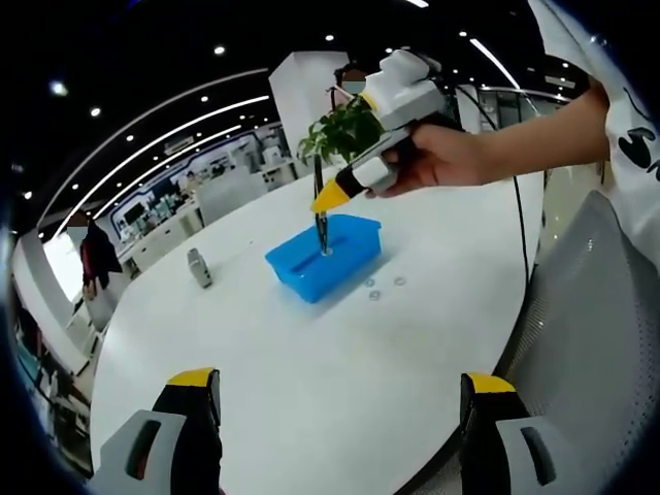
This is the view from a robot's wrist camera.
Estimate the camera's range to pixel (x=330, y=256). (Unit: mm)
400

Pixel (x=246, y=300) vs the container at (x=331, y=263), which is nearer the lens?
container at (x=331, y=263)

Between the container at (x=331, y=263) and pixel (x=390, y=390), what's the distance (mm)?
187

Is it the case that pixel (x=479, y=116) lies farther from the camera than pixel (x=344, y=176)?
Yes

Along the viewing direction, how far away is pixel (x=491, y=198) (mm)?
445

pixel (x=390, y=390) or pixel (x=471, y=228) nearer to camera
pixel (x=390, y=390)

